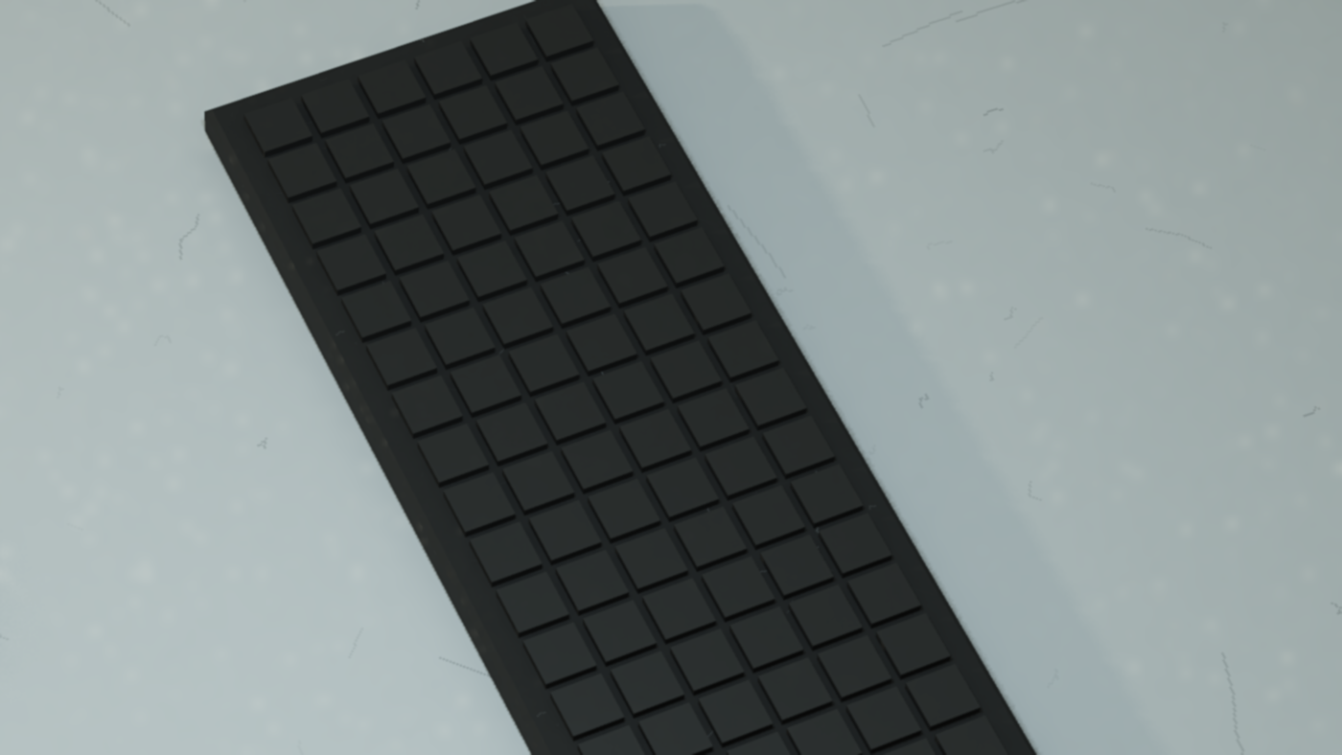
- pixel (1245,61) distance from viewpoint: 1.72 meters
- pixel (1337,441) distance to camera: 1.63 meters
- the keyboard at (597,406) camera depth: 1.61 meters
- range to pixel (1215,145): 1.70 meters
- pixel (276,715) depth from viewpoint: 1.56 meters
